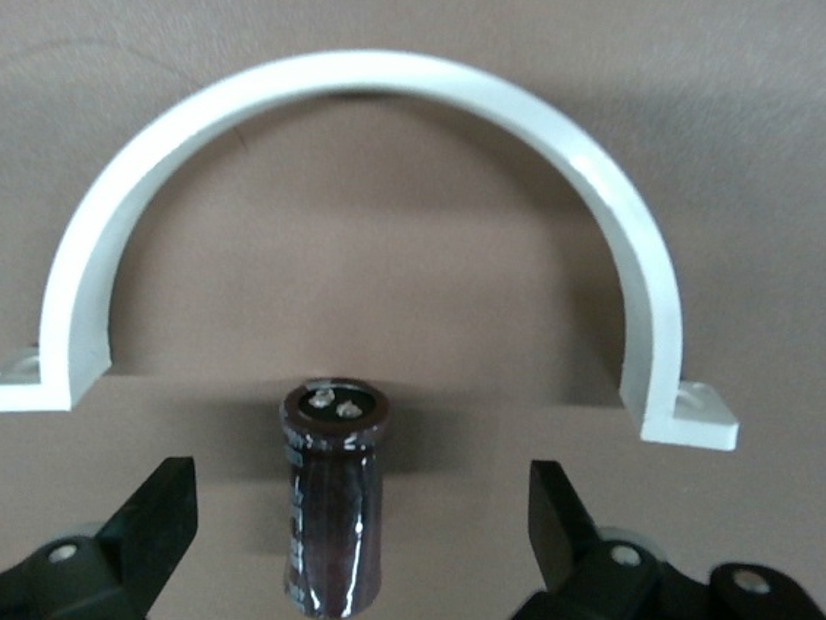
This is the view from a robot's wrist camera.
What's the move from fingertips to the white half-round clamp, per gripper axis? -> right by 81 millimeters, up by 29 millimeters, back by 17 millimeters
I want to know how far the dark electrolytic capacitor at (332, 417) is from the camera. -> 152 millimeters
My fingers vs the dark electrolytic capacitor: how far apart, left to right? -> left by 7 millimeters
How far is the dark electrolytic capacitor displaced vertically from the end effector's aim, in the end effector frame? -> up by 26 millimeters
